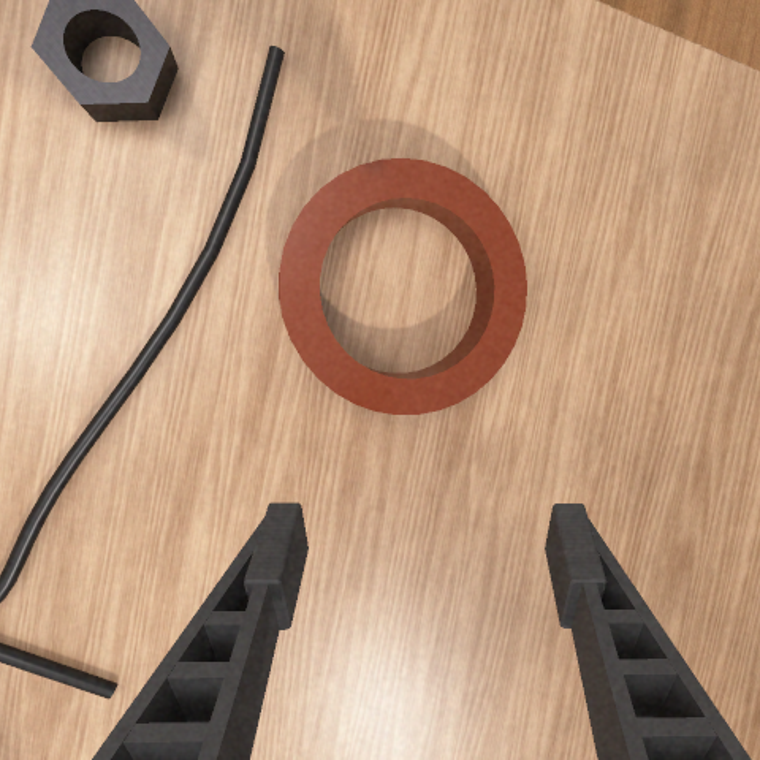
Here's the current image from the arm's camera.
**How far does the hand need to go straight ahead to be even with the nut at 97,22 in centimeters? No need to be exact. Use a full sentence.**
In the pointing direction, the distance still to close between the jaws and the nut at 97,22 is 16 centimeters.

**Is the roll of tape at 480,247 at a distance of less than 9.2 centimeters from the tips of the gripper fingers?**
no

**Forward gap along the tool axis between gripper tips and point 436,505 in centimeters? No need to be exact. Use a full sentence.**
In the pointing direction, the distance still to close between the jaws and point 436,505 is 11 centimeters.

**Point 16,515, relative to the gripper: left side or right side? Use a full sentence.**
To center on point 16,515, the arm must translate left.

